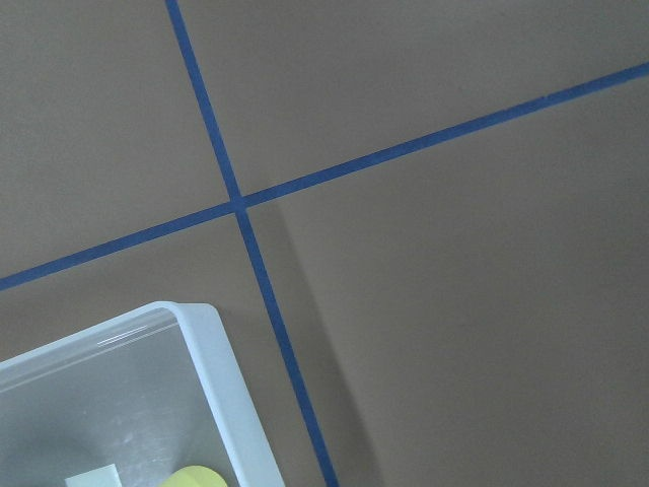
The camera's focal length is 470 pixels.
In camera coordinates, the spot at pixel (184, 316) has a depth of 309 millimetres.
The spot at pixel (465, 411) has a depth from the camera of 375 millimetres.
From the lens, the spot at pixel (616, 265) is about 382 millimetres away.
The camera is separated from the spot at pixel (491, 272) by 385 millimetres.
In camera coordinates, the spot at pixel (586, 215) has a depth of 387 millimetres.
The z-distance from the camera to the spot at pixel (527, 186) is 391 millimetres.
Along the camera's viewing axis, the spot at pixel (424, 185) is 394 millimetres out.
